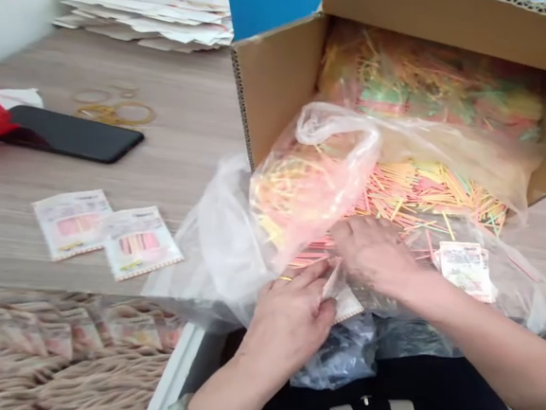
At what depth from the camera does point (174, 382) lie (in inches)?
17.51

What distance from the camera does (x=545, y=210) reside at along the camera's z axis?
0.425 m

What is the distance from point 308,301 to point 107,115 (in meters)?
0.468

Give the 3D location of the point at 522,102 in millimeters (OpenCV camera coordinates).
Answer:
(407, -237, 390)

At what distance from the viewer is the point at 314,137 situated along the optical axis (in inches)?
12.72

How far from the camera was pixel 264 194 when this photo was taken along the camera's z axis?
40.8 centimetres

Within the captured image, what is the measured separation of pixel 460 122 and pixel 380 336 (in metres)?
0.465

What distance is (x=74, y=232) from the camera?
434mm

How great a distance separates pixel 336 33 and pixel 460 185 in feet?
1.099

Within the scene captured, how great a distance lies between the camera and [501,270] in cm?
35.3

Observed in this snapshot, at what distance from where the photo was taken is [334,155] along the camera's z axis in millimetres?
399

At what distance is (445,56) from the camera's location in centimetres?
37.9

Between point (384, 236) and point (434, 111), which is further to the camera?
point (434, 111)

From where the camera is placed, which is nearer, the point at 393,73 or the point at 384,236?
the point at 384,236

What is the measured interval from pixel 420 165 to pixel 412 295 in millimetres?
273

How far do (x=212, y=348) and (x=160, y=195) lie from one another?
0.947ft

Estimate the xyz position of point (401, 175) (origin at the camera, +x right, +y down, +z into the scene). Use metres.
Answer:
(0.177, -0.057, 0.394)

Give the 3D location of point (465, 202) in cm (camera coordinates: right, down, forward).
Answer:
(29.8, -0.6, 40.5)

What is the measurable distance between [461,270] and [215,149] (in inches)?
17.23

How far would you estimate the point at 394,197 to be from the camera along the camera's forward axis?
396mm
